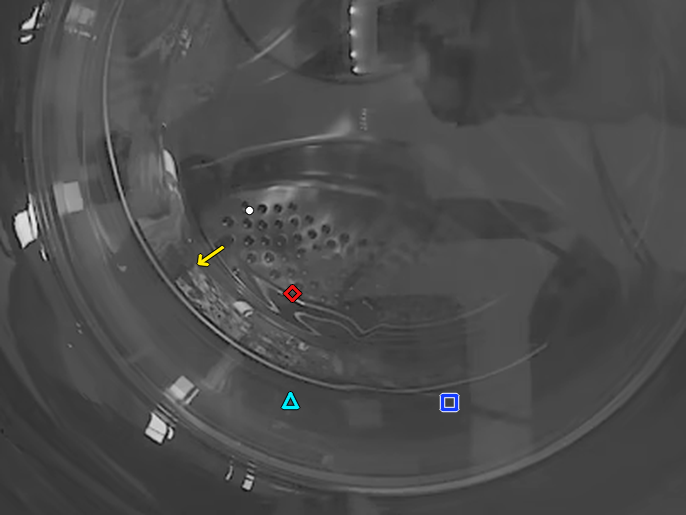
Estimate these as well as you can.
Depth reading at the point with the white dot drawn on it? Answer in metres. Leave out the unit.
0.394
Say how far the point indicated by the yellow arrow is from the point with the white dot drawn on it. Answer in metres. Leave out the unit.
0.036
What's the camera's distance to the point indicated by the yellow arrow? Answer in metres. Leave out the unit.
0.402
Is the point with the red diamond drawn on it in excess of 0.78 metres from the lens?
no
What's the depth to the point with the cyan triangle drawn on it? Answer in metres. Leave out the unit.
0.411
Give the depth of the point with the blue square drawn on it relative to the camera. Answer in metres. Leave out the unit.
0.399
